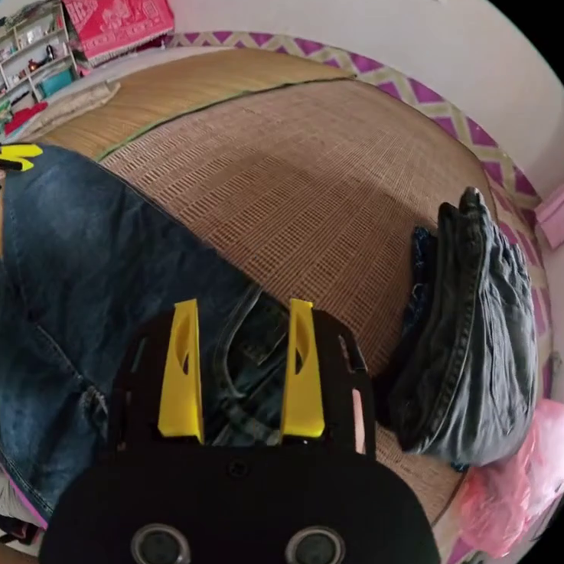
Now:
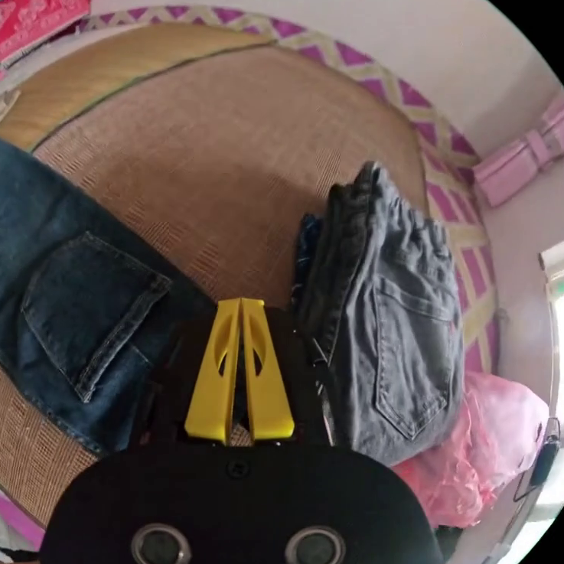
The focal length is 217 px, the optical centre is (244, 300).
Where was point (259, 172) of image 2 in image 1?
[373, 186]
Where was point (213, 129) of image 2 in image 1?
[328, 143]
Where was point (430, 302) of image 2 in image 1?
[519, 310]
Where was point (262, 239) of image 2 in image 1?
[383, 243]
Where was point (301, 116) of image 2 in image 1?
[395, 145]
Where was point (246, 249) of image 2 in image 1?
[371, 248]
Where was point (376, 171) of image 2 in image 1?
[477, 194]
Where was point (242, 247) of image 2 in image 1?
[367, 245]
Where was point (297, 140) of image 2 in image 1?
[396, 165]
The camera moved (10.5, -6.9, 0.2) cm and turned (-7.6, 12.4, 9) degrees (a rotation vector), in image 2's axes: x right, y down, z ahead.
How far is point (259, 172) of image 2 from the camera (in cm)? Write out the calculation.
Same point in image 1: (373, 186)
Lens distortion: too large to triangulate
Depth ~ 34.6 cm
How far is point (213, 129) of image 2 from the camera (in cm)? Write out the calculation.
Same point in image 1: (328, 143)
Lens distortion: too large to triangulate
Depth ~ 35.3 cm
